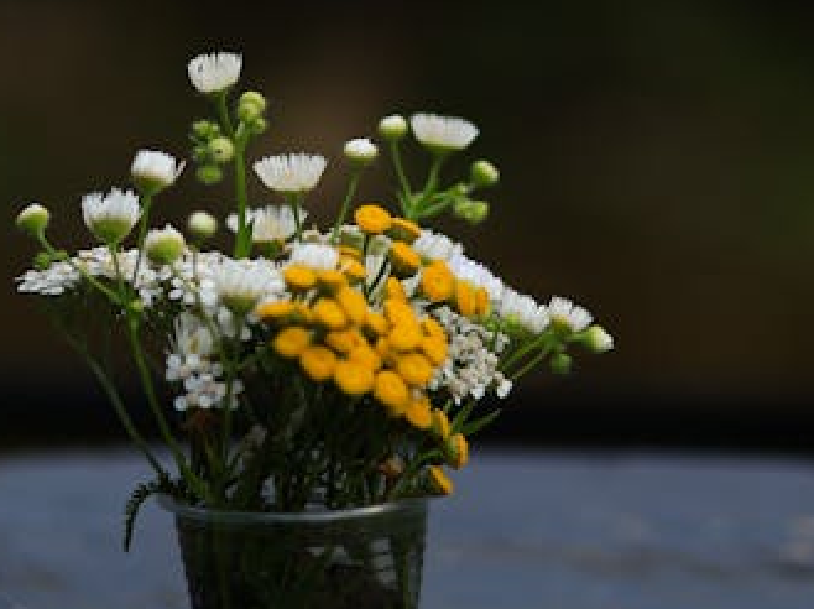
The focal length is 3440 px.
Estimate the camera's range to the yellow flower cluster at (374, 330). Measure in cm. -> Somewhere near 95.0 centimetres.
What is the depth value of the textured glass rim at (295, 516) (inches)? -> Somewhere near 37.4 inches.
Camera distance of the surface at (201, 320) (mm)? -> About 961 millimetres from the camera.
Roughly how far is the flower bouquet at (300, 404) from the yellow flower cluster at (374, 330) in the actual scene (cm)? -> Looks like 3.3 centimetres.
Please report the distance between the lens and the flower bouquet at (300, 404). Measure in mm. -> About 963 millimetres.
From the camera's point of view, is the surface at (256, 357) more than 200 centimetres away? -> No
